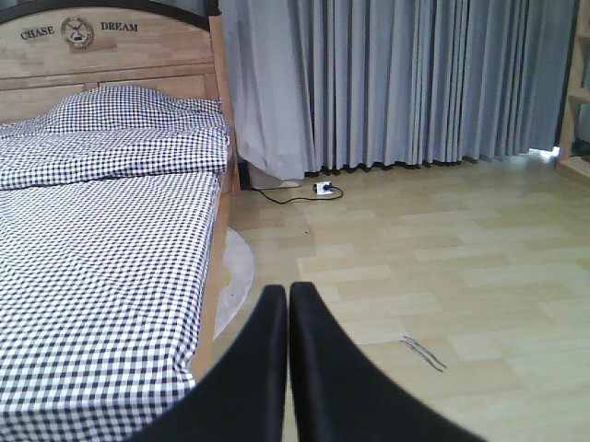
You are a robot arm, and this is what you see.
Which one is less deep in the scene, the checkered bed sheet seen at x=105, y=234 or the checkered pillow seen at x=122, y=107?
the checkered bed sheet
